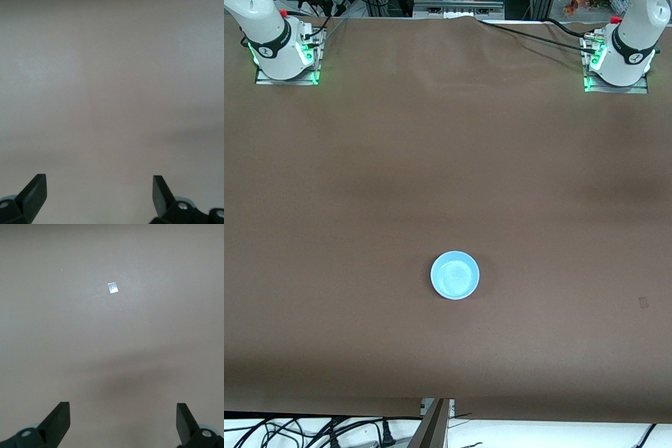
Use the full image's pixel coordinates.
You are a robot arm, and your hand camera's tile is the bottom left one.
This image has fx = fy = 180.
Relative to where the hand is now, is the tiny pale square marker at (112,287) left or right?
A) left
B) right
A)
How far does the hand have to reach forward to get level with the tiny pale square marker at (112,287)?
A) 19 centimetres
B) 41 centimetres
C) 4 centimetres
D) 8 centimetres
B)
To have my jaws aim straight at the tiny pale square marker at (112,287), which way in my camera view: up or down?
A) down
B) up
B)
